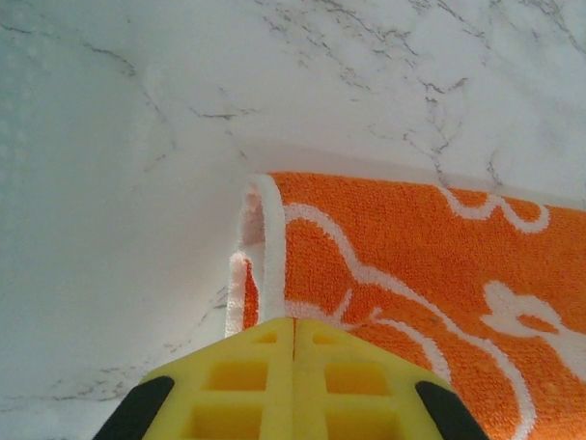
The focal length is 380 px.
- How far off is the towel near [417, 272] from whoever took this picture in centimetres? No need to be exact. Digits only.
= 15
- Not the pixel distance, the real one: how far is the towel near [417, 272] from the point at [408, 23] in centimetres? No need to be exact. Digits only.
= 12
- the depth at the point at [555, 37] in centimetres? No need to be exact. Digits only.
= 22
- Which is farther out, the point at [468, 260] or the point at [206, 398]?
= point at [468, 260]
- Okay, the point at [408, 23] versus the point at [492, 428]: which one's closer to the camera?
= point at [492, 428]
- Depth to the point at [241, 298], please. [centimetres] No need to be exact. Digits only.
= 15
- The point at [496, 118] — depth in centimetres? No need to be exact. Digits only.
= 20
